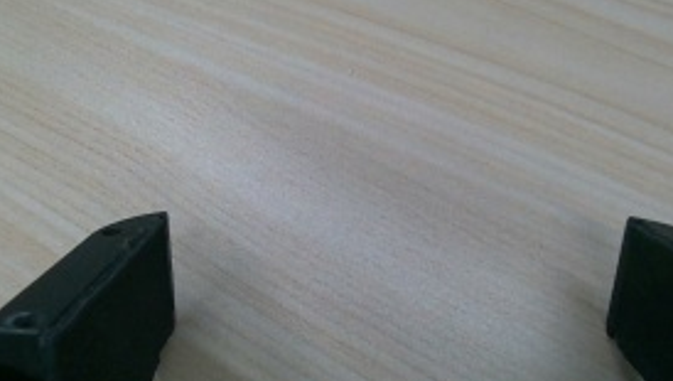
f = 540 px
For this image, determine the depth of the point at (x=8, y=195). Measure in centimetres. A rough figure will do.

It's about 12 cm away.

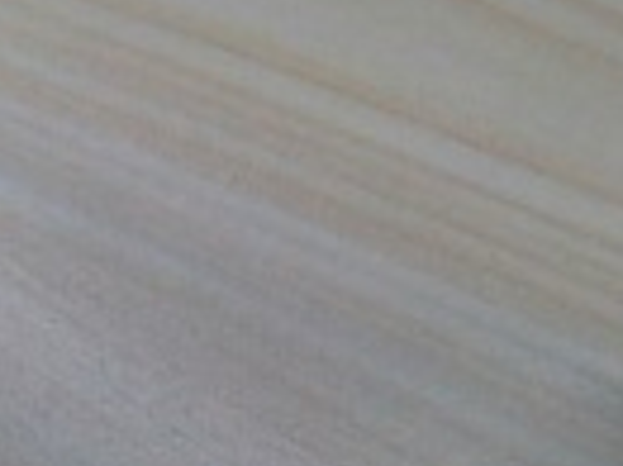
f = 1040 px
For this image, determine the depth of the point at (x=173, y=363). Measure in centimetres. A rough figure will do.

It's about 11 cm away.

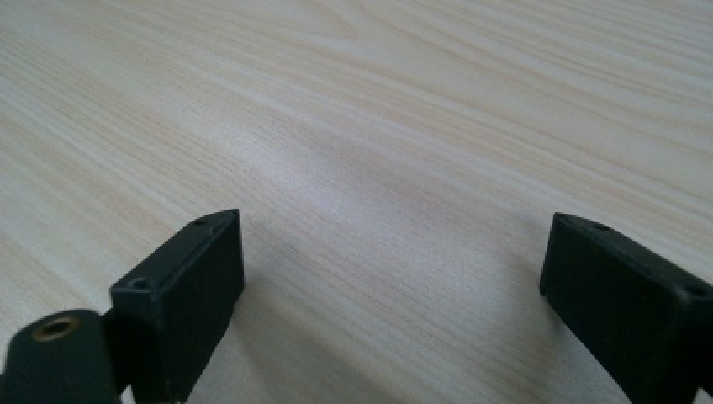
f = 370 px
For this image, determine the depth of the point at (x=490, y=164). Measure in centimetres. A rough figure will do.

It's about 12 cm away.

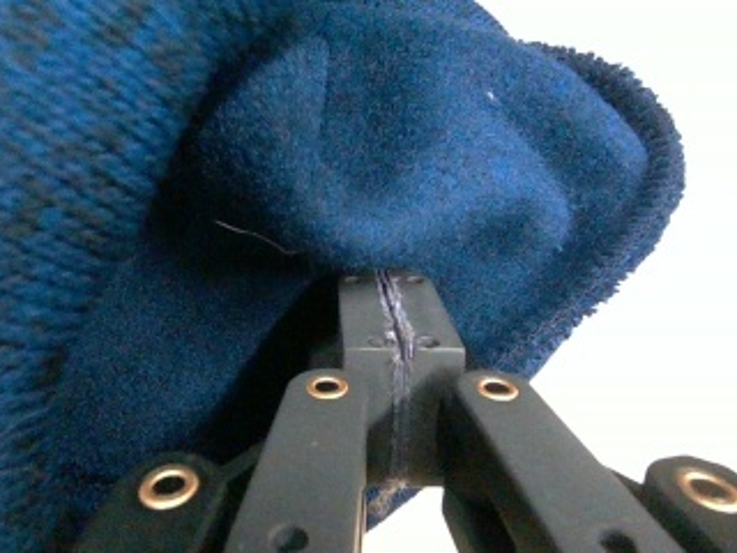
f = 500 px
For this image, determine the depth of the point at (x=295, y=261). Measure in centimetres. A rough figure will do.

It's about 11 cm away.

